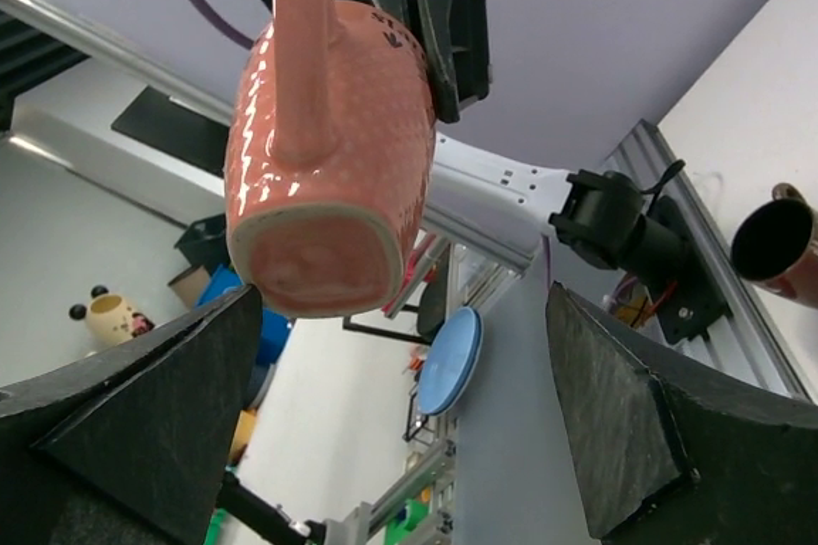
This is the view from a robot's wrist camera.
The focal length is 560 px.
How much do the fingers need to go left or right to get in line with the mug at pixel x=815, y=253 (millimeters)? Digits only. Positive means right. 266
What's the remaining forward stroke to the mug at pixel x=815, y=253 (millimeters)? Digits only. 141
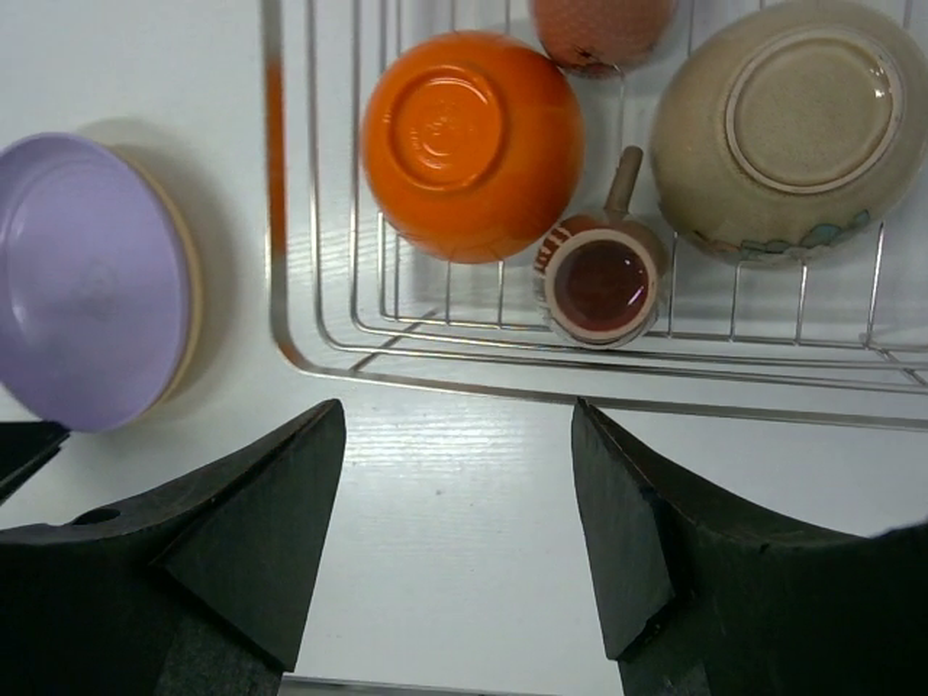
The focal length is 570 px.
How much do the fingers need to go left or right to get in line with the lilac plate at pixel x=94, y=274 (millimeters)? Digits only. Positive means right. -269
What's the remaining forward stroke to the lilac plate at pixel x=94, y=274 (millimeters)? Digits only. 214
